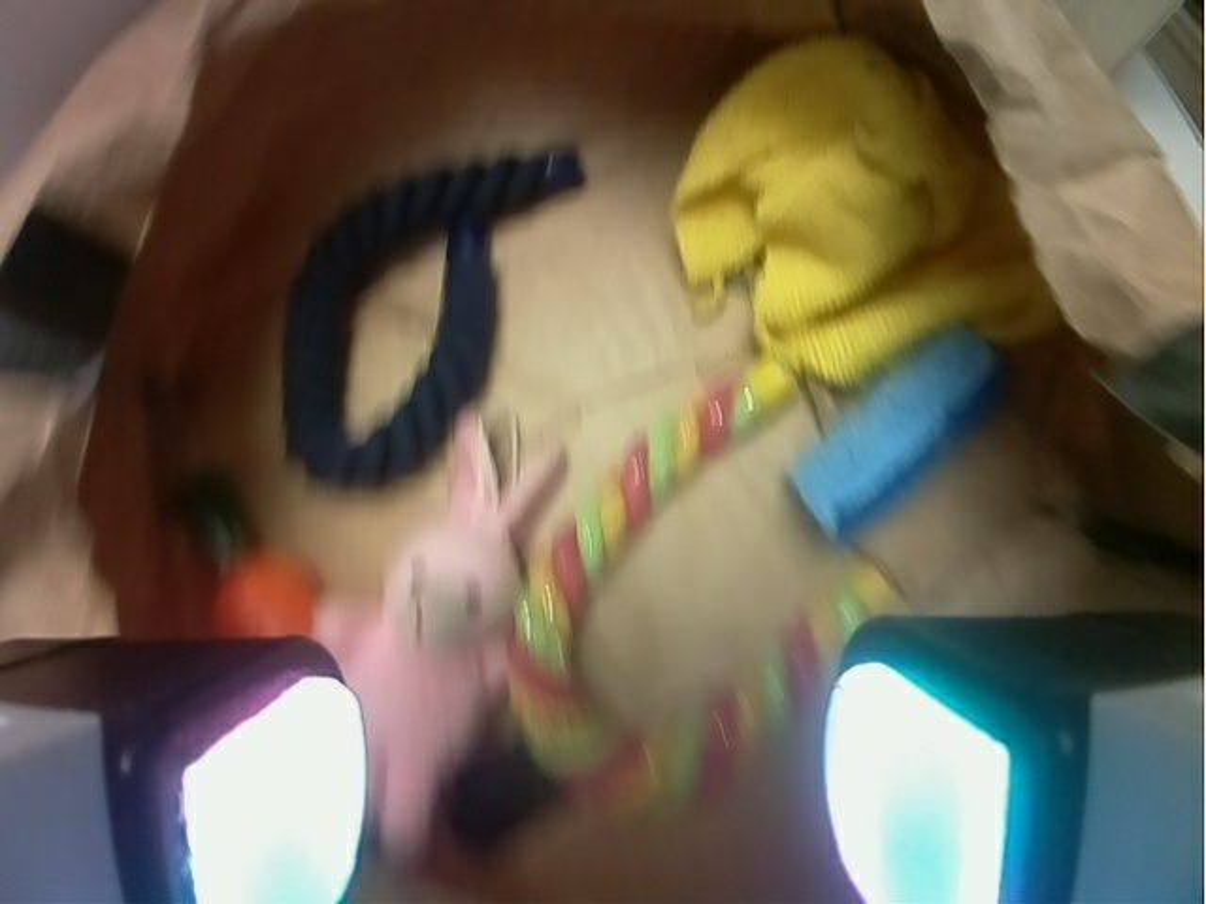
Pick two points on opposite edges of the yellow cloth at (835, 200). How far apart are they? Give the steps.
Real size ≈ 8.6 cm
Opposite edges: (777, 53), (896, 354)
Apparent size = sqrt((896 - 777)^2 + (354 - 53)^2) = 324 px
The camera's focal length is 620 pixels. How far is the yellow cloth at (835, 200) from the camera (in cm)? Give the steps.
Distance from the camera = focal length * real size / apparent size = 620 * 8.6 / 324 = 16.5 cm
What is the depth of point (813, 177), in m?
0.16
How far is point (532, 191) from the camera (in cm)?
19.5
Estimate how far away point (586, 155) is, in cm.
19.5
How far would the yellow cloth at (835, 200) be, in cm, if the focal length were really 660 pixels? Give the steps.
Distance from the camera = focal length * real size / apparent size = 660 * 8.6 / 324 = 17.5 cm
